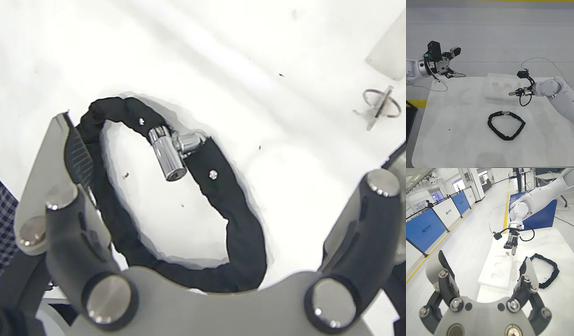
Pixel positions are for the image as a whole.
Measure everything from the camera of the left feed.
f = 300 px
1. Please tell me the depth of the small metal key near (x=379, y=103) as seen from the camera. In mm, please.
approximately 150 millimeters
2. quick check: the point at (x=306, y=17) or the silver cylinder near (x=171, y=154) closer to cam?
the point at (x=306, y=17)
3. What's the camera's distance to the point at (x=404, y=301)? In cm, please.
approximately 8.5 centimeters
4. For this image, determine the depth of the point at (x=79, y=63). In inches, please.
approximately 12.7 inches
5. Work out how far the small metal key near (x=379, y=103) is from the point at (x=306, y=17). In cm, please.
approximately 6.5 centimeters
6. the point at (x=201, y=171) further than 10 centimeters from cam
yep
